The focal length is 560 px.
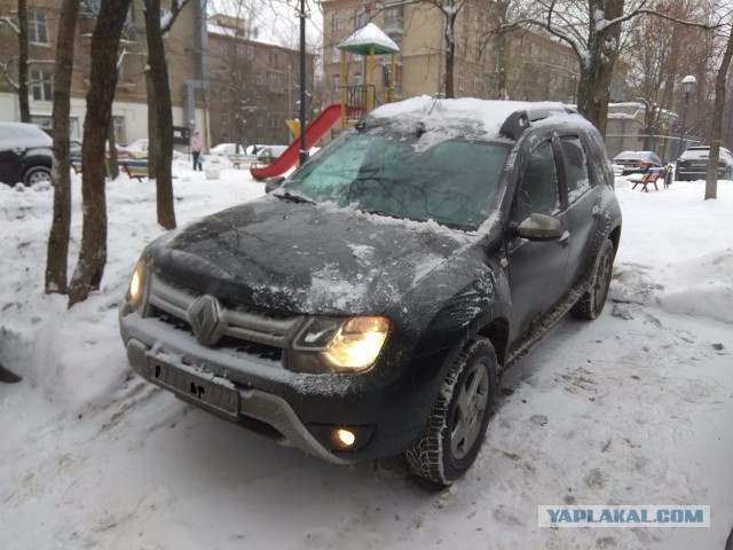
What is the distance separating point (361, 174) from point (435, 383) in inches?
67.6

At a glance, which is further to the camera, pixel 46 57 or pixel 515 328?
pixel 46 57

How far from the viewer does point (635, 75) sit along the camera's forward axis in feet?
106

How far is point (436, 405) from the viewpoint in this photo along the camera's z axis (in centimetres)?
260

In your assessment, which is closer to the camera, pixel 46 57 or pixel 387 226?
pixel 387 226

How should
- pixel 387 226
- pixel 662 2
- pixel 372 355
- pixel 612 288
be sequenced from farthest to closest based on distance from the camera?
pixel 662 2, pixel 612 288, pixel 387 226, pixel 372 355

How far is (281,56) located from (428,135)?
2521 inches

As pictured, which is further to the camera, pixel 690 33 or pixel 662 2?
pixel 690 33

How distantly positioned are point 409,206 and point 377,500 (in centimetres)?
163

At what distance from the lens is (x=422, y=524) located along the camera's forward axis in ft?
8.62

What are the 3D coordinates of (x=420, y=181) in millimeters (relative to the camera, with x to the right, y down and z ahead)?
(339, -582, 3510)

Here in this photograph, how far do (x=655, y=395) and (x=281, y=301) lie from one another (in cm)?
282

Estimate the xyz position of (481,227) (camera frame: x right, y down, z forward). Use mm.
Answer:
(634, -262, 3100)

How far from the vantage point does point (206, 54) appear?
45344mm

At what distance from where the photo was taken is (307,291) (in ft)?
7.99

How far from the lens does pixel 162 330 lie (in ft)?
9.13

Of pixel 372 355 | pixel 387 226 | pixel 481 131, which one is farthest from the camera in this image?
pixel 481 131

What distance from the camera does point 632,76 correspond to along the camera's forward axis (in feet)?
103

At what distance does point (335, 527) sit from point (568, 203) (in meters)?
2.82

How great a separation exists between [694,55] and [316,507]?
2455 centimetres

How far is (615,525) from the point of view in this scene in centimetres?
268

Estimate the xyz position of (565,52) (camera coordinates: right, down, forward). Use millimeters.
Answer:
(11328, -12700, 32094)

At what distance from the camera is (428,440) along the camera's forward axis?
103 inches
